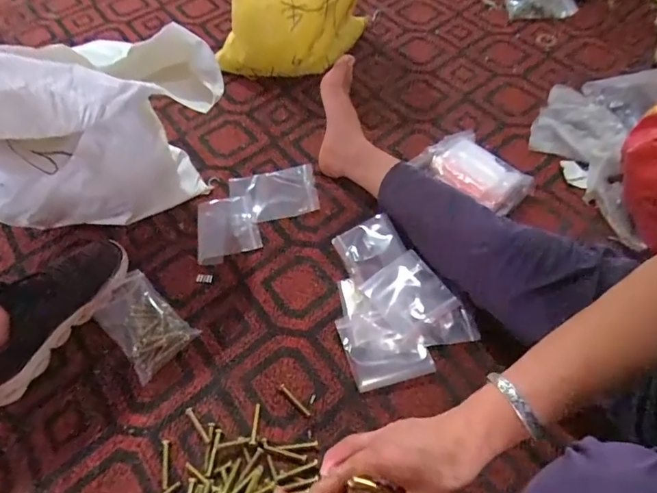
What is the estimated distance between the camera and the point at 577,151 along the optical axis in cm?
75.6

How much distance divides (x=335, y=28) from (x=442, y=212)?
0.476 metres

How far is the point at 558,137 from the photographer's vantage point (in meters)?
0.772

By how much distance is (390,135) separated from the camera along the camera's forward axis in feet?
2.602

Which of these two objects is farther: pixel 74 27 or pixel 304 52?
pixel 74 27

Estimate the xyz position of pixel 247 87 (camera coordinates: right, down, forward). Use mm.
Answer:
(-167, -328, 875)

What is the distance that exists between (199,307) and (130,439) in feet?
0.617

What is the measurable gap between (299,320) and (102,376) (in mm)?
274

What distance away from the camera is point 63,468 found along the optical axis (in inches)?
20.49

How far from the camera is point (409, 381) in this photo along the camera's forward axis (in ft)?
1.818

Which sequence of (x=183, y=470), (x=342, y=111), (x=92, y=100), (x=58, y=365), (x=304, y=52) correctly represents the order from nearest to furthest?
(x=92, y=100) → (x=183, y=470) → (x=58, y=365) → (x=342, y=111) → (x=304, y=52)

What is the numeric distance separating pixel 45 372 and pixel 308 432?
365 mm

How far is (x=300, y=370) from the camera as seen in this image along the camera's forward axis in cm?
57.3

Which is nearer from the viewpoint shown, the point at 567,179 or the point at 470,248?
the point at 470,248

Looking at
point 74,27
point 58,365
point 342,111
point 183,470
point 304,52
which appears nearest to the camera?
point 183,470

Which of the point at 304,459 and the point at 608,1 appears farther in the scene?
the point at 608,1

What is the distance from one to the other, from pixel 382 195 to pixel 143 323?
0.408 m

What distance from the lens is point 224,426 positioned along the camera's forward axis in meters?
0.538

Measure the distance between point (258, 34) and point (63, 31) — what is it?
1.747 ft

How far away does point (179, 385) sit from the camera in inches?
22.18

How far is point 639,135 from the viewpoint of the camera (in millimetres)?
622

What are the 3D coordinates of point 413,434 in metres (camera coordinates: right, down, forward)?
(0.068, 0.152, 0.342)

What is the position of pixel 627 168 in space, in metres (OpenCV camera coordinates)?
(0.452, -0.118, 0.642)
